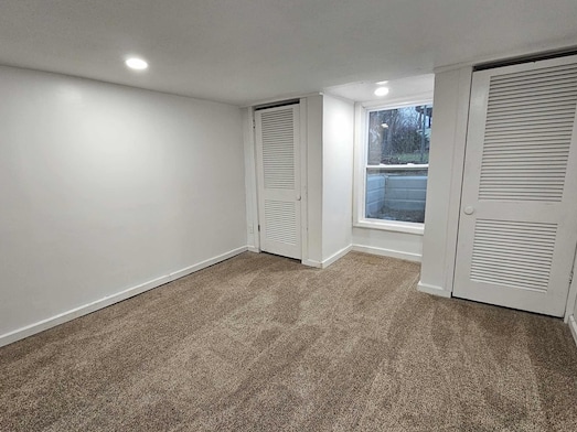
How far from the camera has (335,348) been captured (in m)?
2.14

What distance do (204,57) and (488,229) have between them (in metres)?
2.67

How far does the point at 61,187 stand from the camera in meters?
2.46

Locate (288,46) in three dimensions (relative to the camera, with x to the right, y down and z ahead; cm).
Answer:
(0, -111, 199)

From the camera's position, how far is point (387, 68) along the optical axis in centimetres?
251

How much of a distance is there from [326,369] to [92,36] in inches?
97.3

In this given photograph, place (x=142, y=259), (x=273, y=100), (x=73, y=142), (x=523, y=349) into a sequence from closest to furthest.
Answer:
(x=523, y=349) → (x=73, y=142) → (x=142, y=259) → (x=273, y=100)

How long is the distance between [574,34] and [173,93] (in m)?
3.27

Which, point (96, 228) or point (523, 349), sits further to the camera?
point (96, 228)

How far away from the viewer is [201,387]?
1794mm

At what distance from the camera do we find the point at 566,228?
7.65 ft

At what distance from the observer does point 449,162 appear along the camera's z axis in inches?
106

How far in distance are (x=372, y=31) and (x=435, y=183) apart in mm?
1545

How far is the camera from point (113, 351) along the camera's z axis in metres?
2.15

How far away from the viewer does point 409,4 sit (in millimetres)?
1502

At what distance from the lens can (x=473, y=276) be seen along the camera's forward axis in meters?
2.74

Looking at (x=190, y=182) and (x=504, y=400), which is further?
(x=190, y=182)

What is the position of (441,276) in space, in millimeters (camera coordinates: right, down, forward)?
(1468, 580, 2901)

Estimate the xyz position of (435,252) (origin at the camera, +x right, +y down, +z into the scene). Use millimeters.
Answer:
(1402, 357, 2897)

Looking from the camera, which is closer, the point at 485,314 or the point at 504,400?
the point at 504,400

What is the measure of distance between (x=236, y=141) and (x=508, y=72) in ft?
9.70

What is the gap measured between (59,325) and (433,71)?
3.87 meters

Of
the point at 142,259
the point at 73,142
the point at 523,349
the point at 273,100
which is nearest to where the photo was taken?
the point at 523,349
